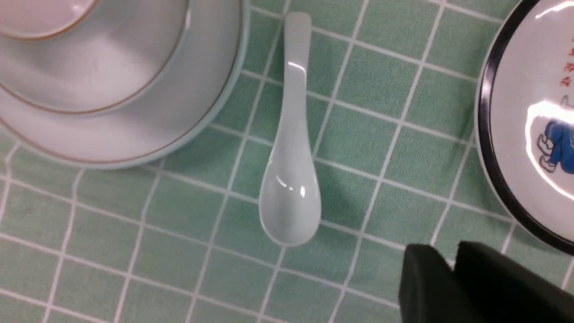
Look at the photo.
So how far away from us is the spot at (58,141) in this picture?
Answer: 26cm or so.
Compute the depth of the spot at (329,281) in camera coordinates.
Answer: Depth: 29cm.
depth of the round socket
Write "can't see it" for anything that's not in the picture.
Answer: can't see it
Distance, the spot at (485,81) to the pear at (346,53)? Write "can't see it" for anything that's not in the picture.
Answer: can't see it
